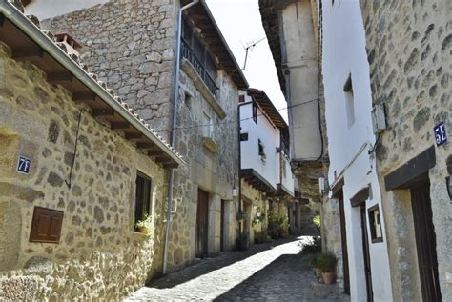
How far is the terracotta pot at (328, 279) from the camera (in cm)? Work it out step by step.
Opposite edges: (321, 276), (335, 276)
Actual size ≈ 25.2 cm
Apparent size = 335 − 321 = 14 px
Focal length ≈ 370 px
Depth = focal length × actual size ÷ apparent size = 370 × 25.2 ÷ 14 = 666.0 cm
